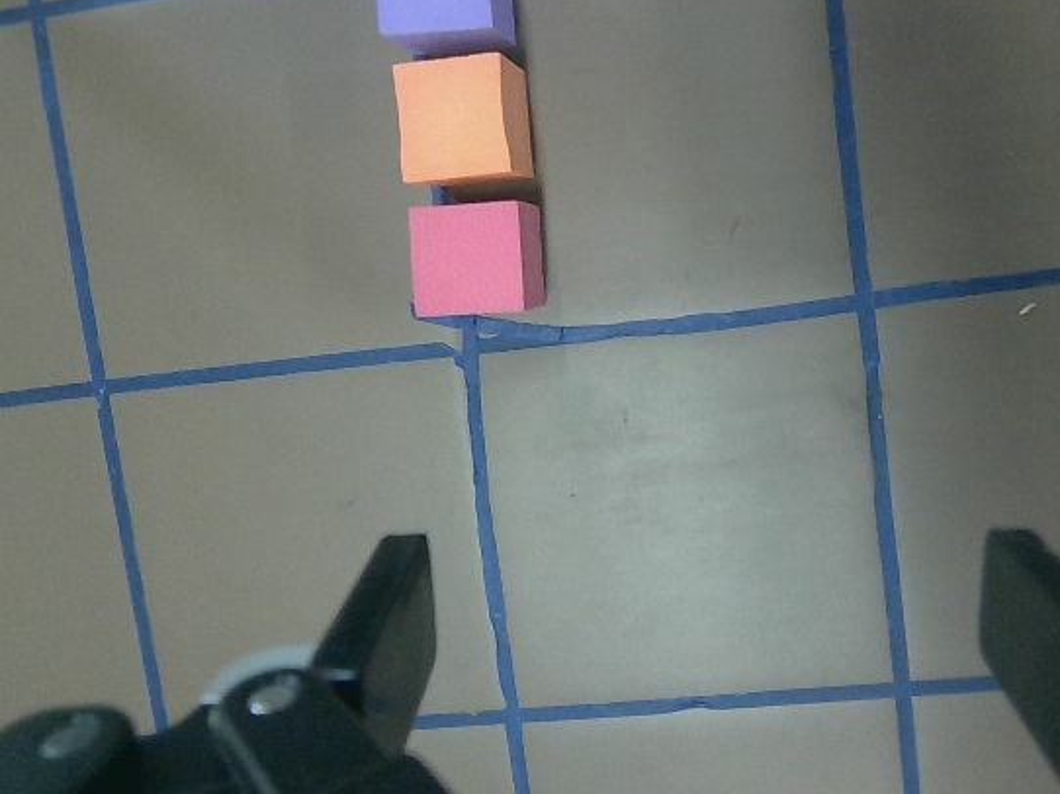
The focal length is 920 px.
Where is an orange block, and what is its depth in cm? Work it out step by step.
Position in the image: (462, 108)
Endpoints: (399, 124), (526, 114)
Size in pixels = √((526 - 399)² + (124 - 114)²) = 127 px
True size ≈ 6.9 cm
Depth = focal length · true size / size in pixels = 920 · 6.9 / 127 = 50.0 cm
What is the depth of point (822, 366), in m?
0.531
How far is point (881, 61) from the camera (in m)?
0.510
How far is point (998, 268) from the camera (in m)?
0.516
